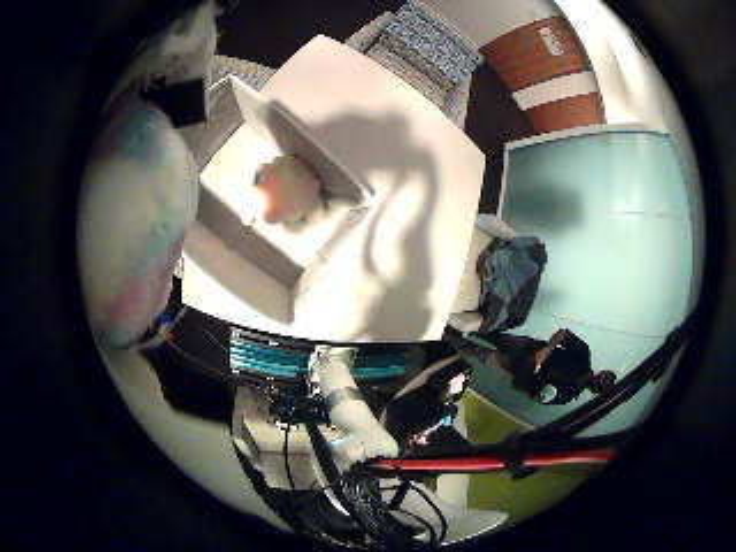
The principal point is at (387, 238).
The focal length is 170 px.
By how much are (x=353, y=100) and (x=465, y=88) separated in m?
1.00

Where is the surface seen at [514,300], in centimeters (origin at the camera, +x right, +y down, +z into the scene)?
(100.8, 53.5, 114.4)

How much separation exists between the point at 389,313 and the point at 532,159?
108.97 inches

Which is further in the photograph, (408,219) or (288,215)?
(408,219)

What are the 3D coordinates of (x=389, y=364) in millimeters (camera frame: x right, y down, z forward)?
(1, 471, 528)

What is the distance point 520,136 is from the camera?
9.180 feet

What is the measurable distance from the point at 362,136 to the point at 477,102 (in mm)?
2813

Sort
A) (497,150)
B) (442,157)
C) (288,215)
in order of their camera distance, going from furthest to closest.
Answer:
(497,150), (442,157), (288,215)

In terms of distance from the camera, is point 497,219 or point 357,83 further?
point 497,219

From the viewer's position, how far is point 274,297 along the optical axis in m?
0.24

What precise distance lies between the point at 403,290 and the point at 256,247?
0.39 meters

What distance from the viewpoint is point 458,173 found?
0.59m

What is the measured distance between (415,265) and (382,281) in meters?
0.11

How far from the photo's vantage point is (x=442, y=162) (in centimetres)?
54.6

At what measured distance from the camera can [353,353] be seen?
1.473 feet

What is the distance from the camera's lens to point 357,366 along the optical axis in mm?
466

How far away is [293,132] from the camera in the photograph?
0.658 feet

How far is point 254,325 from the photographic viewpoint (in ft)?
0.95

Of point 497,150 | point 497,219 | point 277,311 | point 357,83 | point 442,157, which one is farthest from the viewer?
point 497,150

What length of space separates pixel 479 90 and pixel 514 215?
7.153ft

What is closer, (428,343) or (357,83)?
(357,83)

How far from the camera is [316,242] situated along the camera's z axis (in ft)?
1.17

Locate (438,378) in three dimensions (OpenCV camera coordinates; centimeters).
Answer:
(33.3, 98.8, 93.0)
